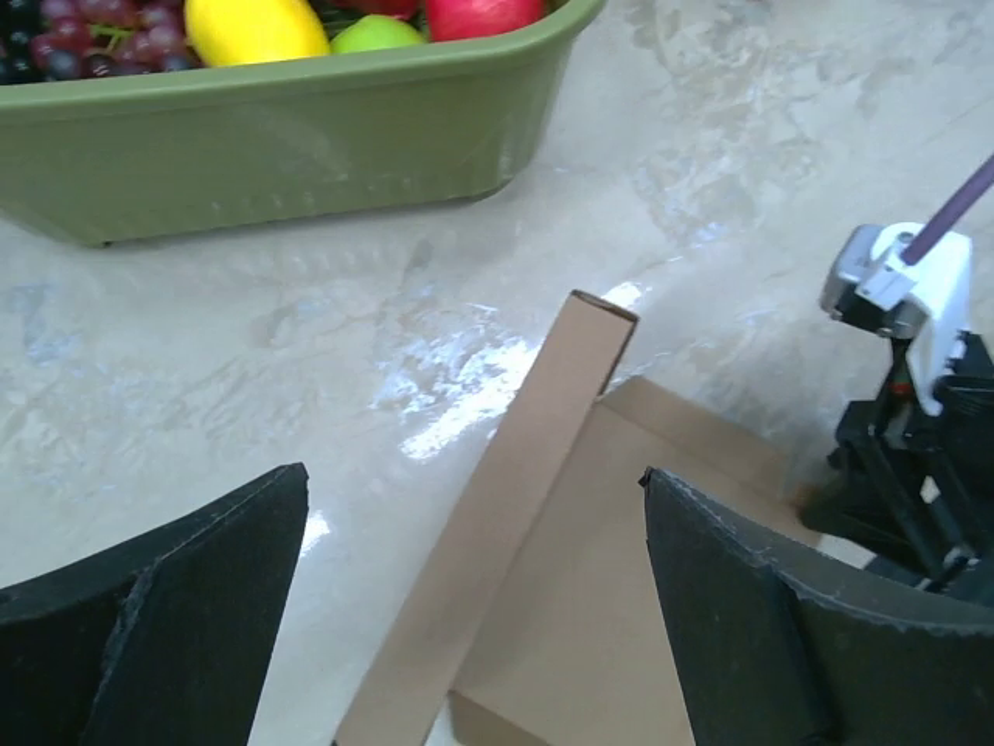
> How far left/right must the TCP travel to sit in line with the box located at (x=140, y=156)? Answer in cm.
Left 16.0 centimetres
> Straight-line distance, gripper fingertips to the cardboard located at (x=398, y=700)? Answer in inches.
4.9 inches
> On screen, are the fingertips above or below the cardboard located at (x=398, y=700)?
Above
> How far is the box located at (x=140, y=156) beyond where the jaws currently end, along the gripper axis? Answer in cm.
18.1 centimetres
